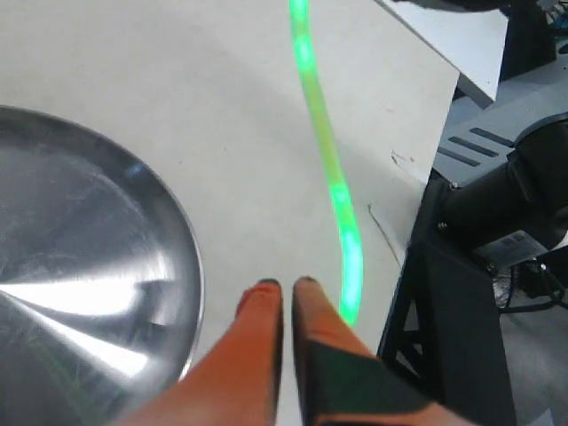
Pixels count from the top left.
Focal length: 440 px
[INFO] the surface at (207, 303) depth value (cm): 31
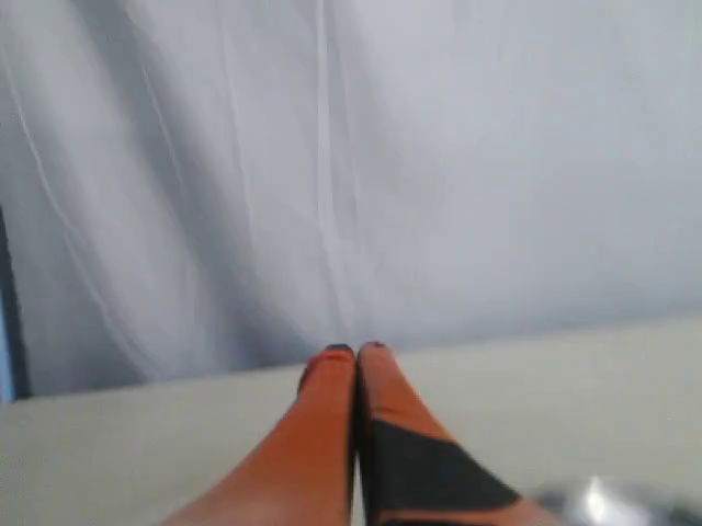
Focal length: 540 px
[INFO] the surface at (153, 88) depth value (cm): 61
